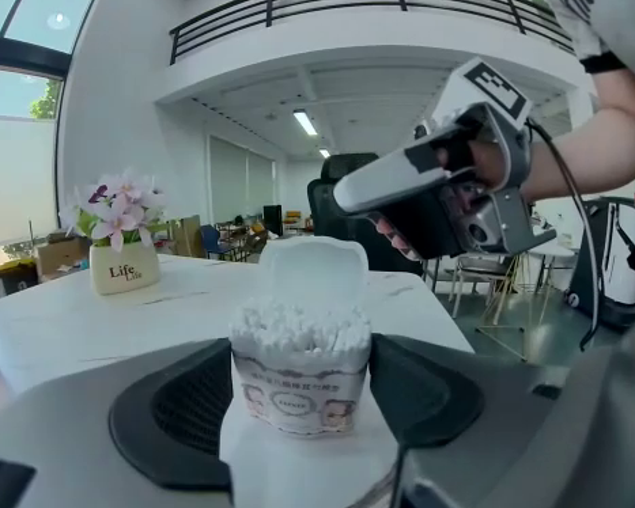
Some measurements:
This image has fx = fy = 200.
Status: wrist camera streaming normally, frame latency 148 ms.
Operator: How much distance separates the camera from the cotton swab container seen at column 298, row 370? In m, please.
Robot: The cotton swab container seen at column 298, row 370 is at a depth of 0.084 m.
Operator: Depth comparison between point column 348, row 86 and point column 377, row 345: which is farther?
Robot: In terms of distance to the camera, between point column 348, row 86 and point column 377, row 345 the larger belongs to point column 348, row 86.
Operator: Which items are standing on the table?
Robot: A container of cotton swabs and a pot of flowers
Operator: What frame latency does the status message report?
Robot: 148 ms
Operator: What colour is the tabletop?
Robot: The tabletop is white.
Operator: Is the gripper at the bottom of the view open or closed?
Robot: Open, around the container
